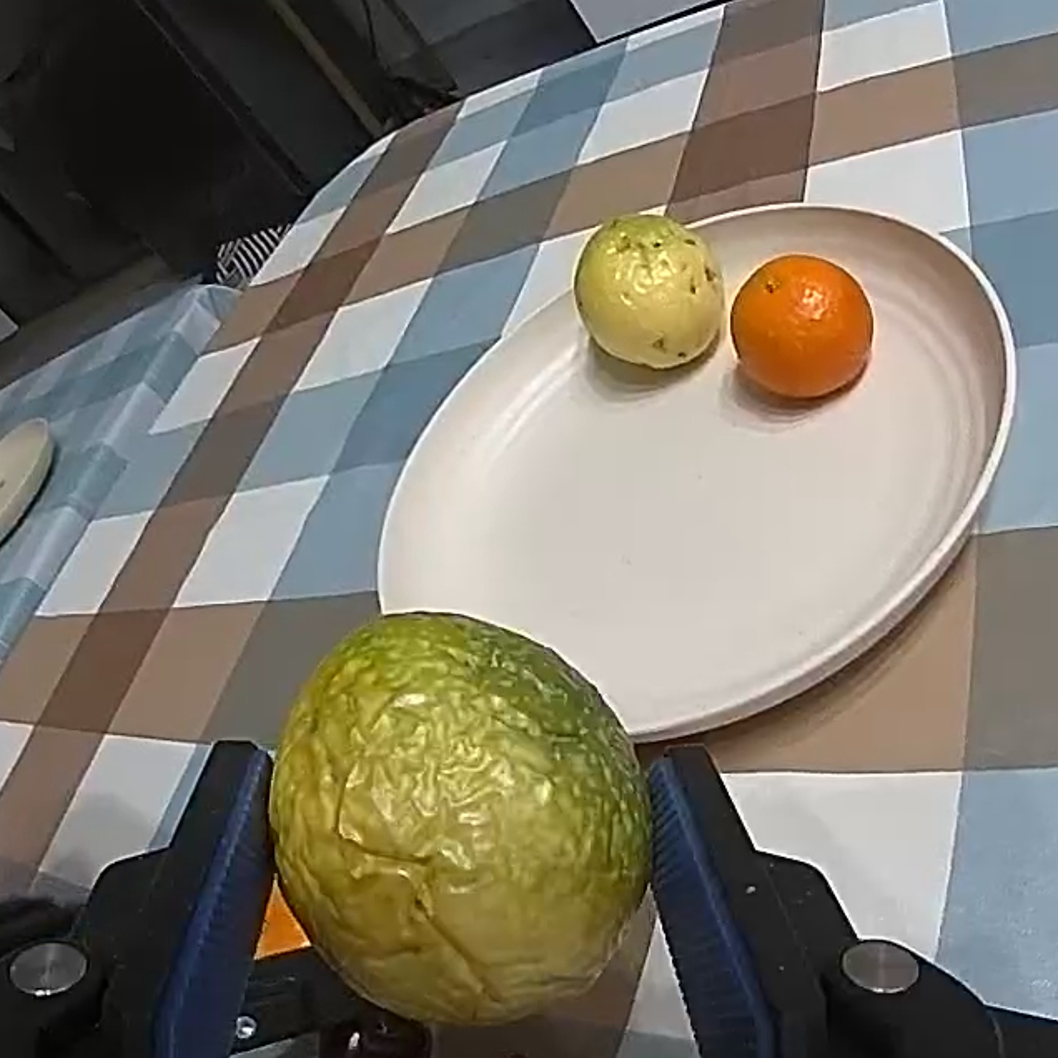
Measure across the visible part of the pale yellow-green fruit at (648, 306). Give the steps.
Physical span ≈ 5.5 cm
Endpoints: (648, 213), (648, 371)
Apparent span = 371 - 213 = 158 px
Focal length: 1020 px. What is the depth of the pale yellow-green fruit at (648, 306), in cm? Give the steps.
Depth = focal length * physical span / apparent span = 1020 * 5.5 / 158 = 35.5 cm
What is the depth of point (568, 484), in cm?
34.5
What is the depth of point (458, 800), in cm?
10.6
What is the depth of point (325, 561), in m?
0.411
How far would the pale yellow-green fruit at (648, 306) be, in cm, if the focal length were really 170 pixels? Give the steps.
Depth = focal length * physical span / apparent span = 170 * 5.5 / 158 = 5.9 cm
